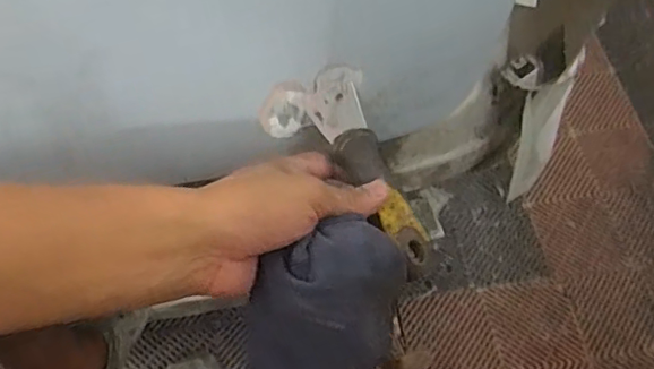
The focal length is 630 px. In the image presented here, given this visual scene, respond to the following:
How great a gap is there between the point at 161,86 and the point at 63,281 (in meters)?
0.166

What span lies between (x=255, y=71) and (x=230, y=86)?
0.020 meters

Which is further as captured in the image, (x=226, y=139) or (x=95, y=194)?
(x=226, y=139)

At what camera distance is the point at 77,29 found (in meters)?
0.409

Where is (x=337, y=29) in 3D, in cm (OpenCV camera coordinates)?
(0.8, -10.8, 44.1)

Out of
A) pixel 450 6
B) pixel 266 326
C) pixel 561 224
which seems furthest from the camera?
pixel 561 224

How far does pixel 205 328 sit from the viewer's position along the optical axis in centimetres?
141.2

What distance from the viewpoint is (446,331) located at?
4.729ft

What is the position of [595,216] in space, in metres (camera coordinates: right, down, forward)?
(0.676, 0.081, 1.586)

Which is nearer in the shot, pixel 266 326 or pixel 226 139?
pixel 226 139

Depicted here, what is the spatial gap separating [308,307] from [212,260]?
64 millimetres

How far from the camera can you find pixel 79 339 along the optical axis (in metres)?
0.814

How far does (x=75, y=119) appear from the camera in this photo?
0.419 metres

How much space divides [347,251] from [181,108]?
0.156m

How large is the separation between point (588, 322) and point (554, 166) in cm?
40.9

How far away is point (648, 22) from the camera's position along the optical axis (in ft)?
6.774

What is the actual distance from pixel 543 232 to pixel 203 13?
130.9 centimetres

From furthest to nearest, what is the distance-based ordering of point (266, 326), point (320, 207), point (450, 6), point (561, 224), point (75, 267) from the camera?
point (561, 224) → point (266, 326) → point (450, 6) → point (320, 207) → point (75, 267)

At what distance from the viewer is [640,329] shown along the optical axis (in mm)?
1440

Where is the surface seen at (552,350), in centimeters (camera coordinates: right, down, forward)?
(50.8, 37.3, 141.8)

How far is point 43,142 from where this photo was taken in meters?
0.416

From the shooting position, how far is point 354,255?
14.81 inches

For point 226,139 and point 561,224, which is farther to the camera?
point 561,224
